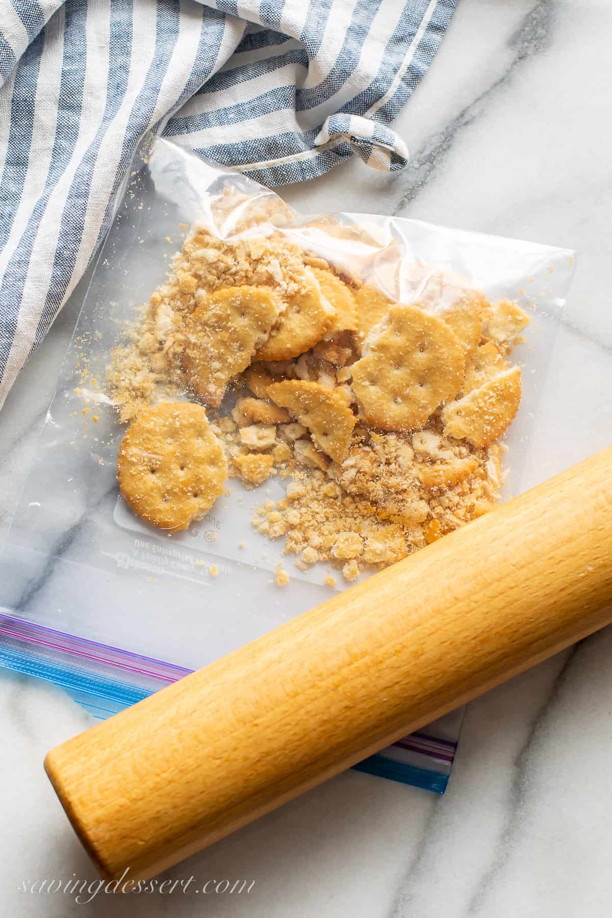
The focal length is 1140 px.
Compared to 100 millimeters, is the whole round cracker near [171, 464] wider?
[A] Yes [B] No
[B]
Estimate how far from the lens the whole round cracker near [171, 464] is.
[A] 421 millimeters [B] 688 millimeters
[A]
